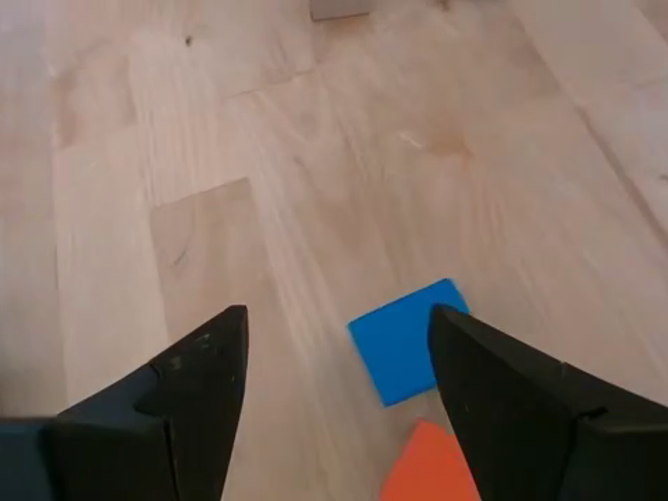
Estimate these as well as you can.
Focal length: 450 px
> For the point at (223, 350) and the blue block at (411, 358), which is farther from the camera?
the blue block at (411, 358)
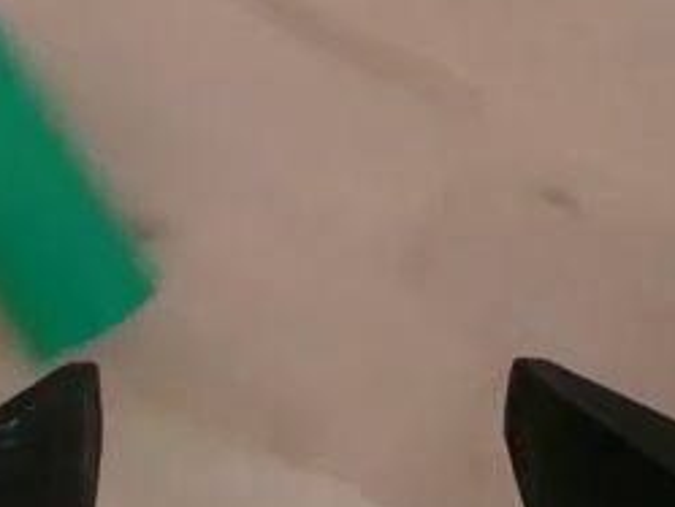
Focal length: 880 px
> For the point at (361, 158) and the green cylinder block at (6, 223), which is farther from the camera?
the point at (361, 158)
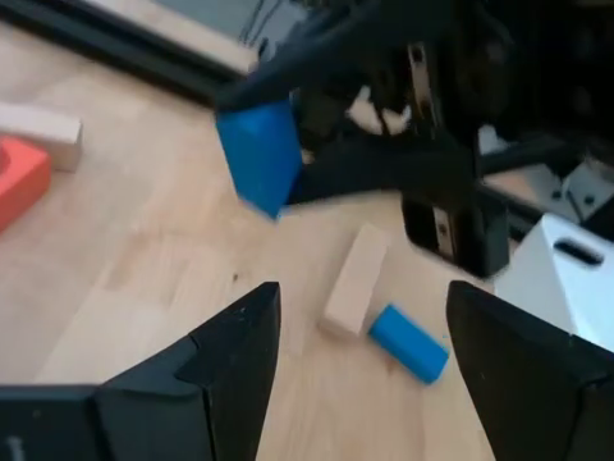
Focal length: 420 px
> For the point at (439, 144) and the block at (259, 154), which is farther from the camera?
the point at (439, 144)
